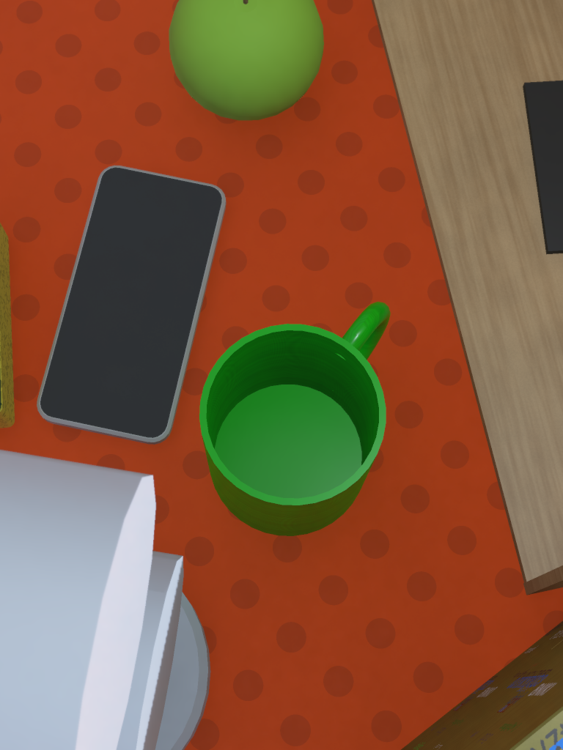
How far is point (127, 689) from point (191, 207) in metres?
0.362

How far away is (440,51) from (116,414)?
27.0 cm

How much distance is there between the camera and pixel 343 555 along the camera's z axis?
0.601 m

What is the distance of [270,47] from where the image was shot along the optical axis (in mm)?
599

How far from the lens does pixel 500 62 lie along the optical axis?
669mm

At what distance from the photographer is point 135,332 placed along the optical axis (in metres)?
0.621

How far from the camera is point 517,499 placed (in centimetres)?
60.4

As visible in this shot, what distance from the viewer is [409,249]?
0.645m

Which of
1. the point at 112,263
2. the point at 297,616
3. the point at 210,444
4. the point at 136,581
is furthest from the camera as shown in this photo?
the point at 112,263

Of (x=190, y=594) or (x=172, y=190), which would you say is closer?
(x=190, y=594)

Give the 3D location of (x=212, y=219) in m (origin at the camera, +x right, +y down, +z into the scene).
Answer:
(-0.037, -0.083, 0.639)

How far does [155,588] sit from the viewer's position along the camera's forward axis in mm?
392

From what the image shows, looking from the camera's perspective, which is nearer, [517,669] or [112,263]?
[517,669]

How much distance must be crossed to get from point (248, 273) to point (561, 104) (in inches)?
7.67

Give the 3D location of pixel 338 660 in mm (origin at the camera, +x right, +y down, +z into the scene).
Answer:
(28, 139, 588)

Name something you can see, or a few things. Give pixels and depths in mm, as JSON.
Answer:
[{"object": "phone", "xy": [133, 305], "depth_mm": 625}]

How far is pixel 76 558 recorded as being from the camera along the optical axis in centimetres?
25.6

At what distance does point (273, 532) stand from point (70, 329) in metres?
0.148
